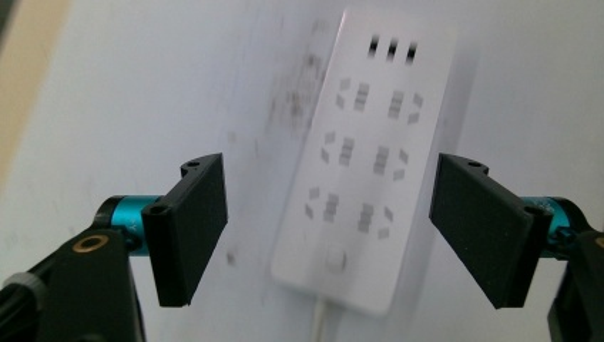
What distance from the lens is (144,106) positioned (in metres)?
0.29

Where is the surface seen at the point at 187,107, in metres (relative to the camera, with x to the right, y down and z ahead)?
(-0.104, -0.058, 0.280)

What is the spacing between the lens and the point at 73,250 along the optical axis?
6.5 centimetres

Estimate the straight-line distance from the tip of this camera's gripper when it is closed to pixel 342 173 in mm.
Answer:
110

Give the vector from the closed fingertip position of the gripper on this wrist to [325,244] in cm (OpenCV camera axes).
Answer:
(0.7, 4.4, 10.4)

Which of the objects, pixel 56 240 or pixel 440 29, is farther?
pixel 56 240

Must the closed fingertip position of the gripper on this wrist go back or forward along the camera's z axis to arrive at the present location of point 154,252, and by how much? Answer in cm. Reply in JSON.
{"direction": "back", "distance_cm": 3.8}

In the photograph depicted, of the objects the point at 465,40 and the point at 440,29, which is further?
the point at 465,40

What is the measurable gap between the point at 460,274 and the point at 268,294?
148 mm

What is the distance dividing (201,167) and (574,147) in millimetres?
267

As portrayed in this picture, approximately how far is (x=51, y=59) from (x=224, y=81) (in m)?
0.19

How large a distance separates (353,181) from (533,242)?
150 mm

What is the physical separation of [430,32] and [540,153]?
12.2cm

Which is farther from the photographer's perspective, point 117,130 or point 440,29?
point 117,130

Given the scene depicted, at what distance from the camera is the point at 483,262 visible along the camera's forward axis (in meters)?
0.09

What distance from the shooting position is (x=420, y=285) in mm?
231

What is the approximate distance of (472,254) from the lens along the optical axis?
0.09m

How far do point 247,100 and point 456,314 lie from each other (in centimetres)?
23.7

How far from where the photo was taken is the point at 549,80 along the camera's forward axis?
0.24 m

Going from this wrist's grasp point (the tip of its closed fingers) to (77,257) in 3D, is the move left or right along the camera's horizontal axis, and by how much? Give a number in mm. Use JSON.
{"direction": "left", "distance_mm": 56}

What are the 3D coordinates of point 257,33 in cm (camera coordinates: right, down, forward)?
(-4.1, -12.5, 27.9)

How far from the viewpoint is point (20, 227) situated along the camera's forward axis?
292 millimetres

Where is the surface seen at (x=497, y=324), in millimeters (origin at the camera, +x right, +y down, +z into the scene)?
(140, 110, 220)

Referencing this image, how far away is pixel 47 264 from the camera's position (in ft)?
0.22

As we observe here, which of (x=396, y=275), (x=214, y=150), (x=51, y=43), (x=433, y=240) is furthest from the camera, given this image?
(x=51, y=43)

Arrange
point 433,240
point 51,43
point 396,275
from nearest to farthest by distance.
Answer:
point 396,275, point 433,240, point 51,43

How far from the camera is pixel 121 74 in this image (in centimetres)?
29.6
